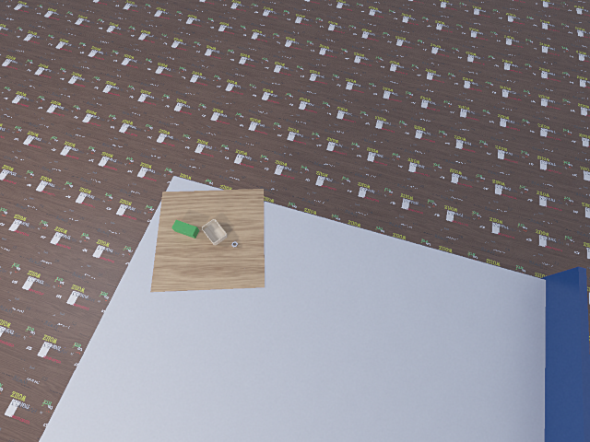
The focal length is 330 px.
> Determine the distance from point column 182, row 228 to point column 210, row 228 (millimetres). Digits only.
83
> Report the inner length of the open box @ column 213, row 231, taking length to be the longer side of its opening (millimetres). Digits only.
65
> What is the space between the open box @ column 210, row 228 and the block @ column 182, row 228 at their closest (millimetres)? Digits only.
11
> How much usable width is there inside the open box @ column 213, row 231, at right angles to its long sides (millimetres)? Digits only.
47
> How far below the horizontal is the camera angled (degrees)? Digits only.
68
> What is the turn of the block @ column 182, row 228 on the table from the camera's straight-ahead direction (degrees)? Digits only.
72
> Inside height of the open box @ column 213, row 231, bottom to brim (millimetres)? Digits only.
19
